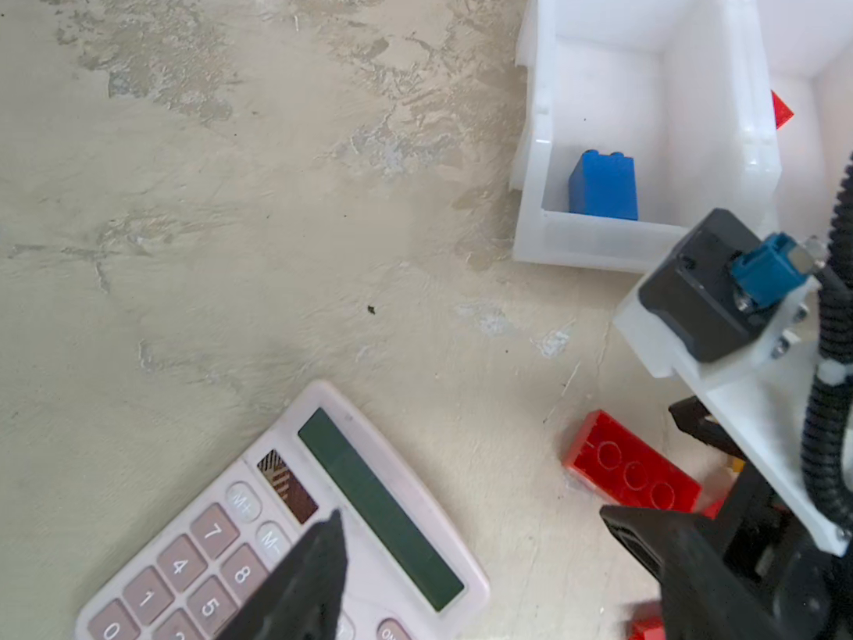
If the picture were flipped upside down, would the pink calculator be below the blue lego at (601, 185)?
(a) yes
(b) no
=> (b)
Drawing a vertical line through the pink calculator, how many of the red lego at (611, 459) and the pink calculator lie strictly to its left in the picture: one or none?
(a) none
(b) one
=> (a)
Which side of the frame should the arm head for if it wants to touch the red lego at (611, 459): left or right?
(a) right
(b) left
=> (a)
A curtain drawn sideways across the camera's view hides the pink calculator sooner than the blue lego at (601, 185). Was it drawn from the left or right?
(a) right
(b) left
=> (b)
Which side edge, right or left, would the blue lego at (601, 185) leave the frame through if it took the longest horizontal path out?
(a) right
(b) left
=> (b)
